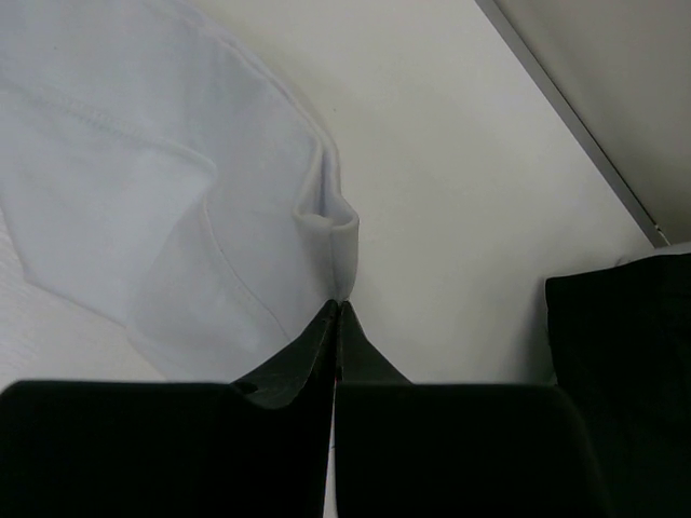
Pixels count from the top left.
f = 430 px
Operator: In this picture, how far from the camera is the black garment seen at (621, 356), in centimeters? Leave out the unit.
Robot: 30.7
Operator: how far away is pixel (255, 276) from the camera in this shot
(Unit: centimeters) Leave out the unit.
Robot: 27.0
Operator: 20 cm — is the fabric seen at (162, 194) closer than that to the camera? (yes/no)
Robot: No.
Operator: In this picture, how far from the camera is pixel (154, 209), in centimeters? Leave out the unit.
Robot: 26.5
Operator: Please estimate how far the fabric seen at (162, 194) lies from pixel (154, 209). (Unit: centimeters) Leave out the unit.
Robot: 1.1
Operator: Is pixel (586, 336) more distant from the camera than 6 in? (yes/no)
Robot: Yes.
